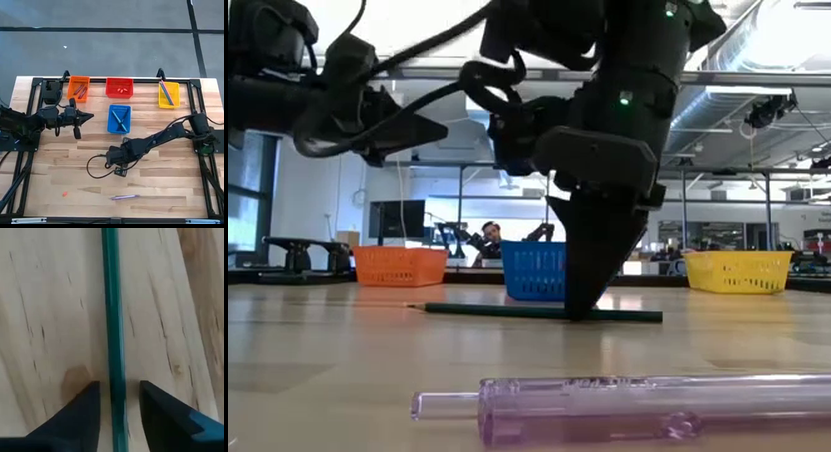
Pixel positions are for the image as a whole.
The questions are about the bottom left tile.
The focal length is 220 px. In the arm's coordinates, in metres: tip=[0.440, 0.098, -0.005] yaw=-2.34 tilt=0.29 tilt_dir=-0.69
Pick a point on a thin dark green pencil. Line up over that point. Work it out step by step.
Thin dark green pencil: pixel (113, 310)
Spot straight below the gripper: (122, 389)
Gap right in the picture ~ -0.004 m
Gap up in the picture ~ 0.038 m
Picture right, in the arm's axes = (cos(yaw), sin(yaw)) = (cos(-2.34), sin(-2.34)) = (-0.696, -0.718)
Picture up, in the arm's axes = (-sin(yaw), cos(yaw)) = (0.718, -0.696)
Move = gap right * picture right + gap up * picture up = -0.004 * (-0.696, -0.718) + 0.038 * (0.718, -0.696) = (0.030, -0.024) m
Goal = tip + move = (0.440, 0.098) + (0.030, -0.024) = (0.470, 0.074) m
Distance to move = sqrt(0.030**2 + (-0.024)**2) = 0.038 m
Lined up before the move (within 0.02 m)? 0.038 >= 0.02, so no
